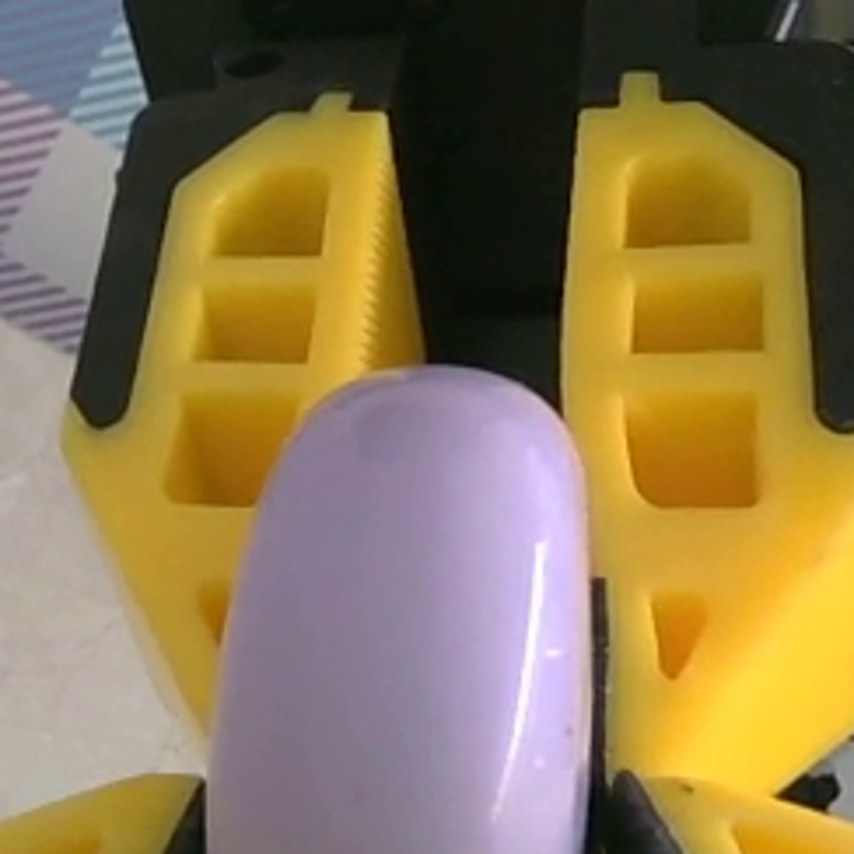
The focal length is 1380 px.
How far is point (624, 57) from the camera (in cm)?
12.7
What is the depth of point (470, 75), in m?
0.149
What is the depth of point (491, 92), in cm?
15.0
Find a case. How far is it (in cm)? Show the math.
Location: (400, 712)
Endpoints: (212, 754), (590, 768)
Size in pixels = √((590 - 212)² + (768 - 754)²) = 378 px
Physical size ≈ 2.1 cm
Distance = focal length · physical size / size in pixels = 1380 · 2.1 / 378 = 7.7 cm
